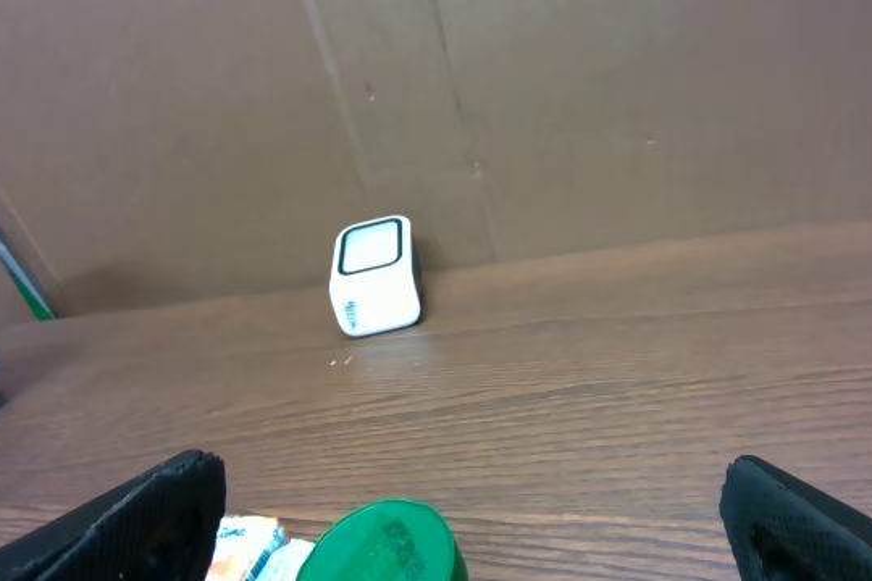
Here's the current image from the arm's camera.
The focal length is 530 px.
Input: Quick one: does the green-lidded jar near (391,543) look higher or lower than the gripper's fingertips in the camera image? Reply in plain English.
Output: The green-lidded jar near (391,543) is lower in the camera image.
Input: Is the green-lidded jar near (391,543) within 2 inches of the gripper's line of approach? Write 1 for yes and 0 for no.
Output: 0
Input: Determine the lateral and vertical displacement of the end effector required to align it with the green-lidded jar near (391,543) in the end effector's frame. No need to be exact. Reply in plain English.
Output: Move the gripper 1 inch left and 4 inches down.
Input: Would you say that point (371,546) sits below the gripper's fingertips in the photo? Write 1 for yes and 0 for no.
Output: 1.
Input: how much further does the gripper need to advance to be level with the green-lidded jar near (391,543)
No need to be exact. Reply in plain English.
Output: 3 inches.
